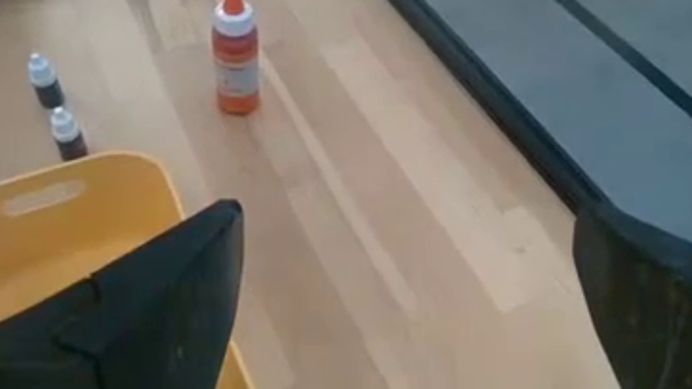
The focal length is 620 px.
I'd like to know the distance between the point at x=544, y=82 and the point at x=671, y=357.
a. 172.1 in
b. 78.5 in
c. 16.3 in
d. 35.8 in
b.
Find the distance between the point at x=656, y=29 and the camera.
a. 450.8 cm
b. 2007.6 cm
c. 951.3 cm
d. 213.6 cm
d.
